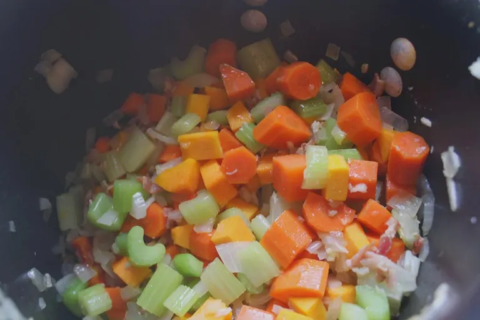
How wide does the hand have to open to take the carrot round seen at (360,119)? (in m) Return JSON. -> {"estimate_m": 0.019}
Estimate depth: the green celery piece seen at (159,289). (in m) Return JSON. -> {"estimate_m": 0.256}
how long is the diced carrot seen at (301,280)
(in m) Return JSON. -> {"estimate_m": 0.022}
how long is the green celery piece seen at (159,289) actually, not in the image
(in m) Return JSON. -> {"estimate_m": 0.017}
